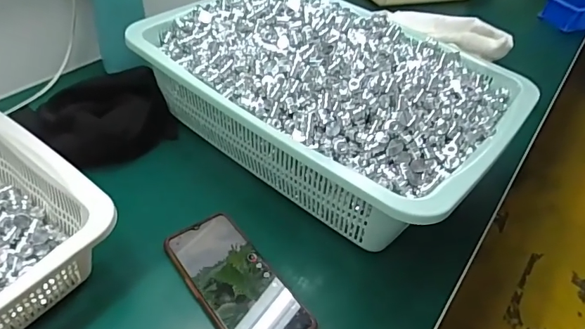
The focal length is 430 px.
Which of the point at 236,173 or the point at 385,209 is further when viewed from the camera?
the point at 236,173

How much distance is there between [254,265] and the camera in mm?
422

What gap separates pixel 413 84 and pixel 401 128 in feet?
0.231

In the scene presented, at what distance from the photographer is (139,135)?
1.678ft

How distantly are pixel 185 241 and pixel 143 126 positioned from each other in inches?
6.48

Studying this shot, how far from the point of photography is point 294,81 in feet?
1.482

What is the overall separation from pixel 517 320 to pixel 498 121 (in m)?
1.220

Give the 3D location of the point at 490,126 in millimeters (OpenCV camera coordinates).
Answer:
(213, -41, 471)

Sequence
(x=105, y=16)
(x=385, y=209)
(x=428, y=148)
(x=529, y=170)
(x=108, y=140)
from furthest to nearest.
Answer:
(x=529, y=170) > (x=105, y=16) > (x=108, y=140) > (x=428, y=148) > (x=385, y=209)

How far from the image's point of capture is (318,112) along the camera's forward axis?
432 millimetres

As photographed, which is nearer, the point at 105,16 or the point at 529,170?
the point at 105,16

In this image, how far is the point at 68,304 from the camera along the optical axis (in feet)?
1.253

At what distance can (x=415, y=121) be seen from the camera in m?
0.436

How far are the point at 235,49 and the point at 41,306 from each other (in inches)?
12.92

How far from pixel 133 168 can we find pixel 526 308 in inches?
61.97

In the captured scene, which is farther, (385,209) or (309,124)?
(309,124)

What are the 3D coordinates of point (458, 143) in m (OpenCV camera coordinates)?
(0.170, -0.022, 0.446)

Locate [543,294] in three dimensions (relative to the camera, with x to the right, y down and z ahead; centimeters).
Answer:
(92.9, 48.4, 159.7)

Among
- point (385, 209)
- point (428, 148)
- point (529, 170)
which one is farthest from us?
point (529, 170)

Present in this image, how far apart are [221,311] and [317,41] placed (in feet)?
1.032

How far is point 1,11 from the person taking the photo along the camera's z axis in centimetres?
59.7

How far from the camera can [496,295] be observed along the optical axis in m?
1.484

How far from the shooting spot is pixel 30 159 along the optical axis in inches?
15.38
